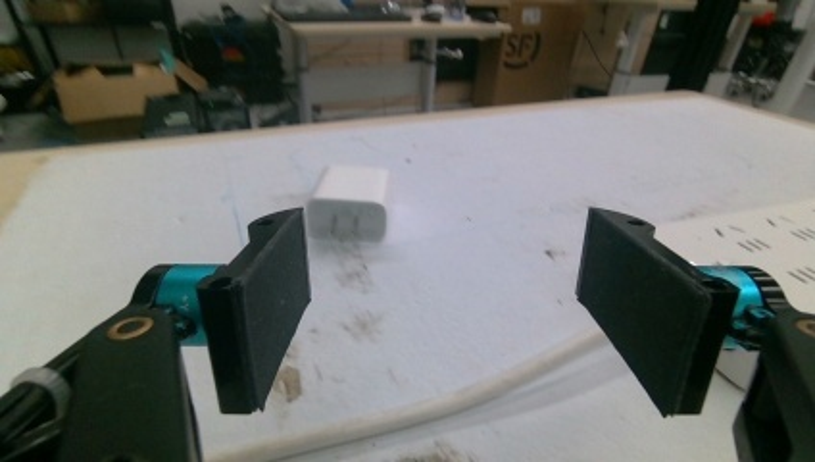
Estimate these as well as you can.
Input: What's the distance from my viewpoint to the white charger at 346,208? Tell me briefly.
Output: Looks like 24 cm.
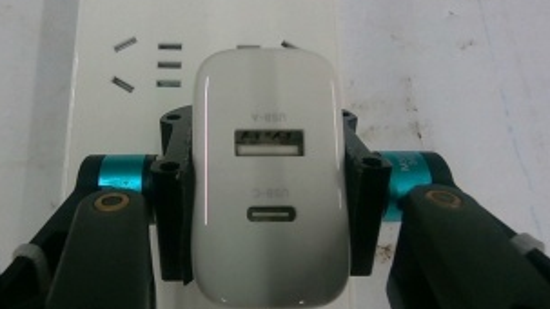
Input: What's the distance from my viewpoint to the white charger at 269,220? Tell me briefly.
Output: Looks like 9 cm.
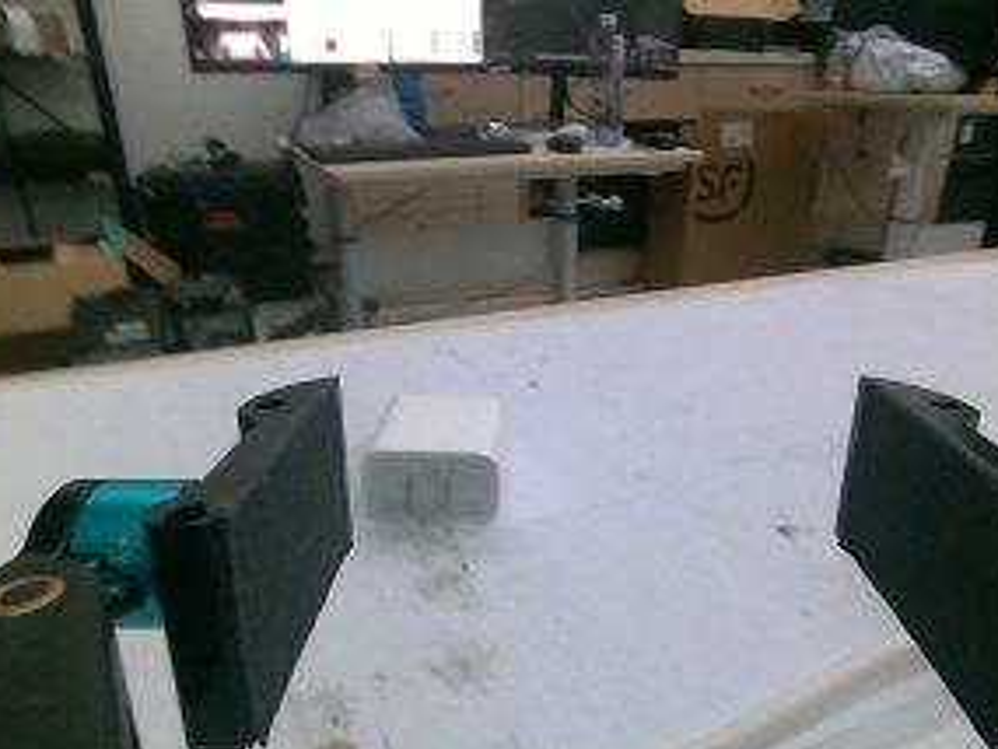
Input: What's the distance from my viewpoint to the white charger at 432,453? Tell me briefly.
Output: Looks like 26 cm.
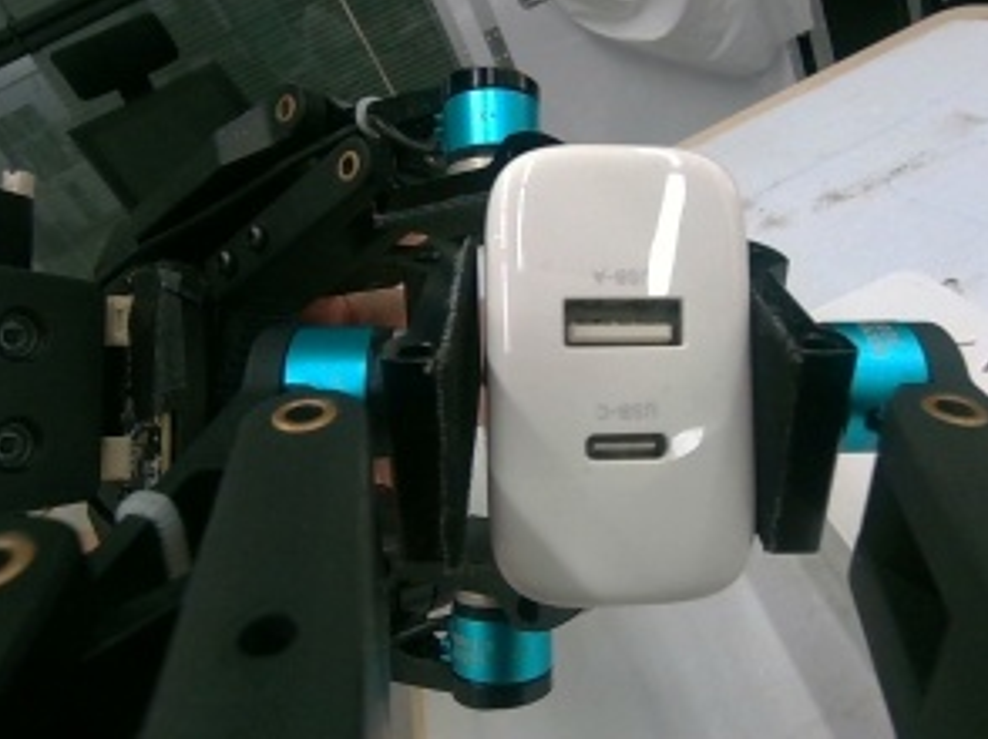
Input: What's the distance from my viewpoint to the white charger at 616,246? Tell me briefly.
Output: Looks like 9 cm.
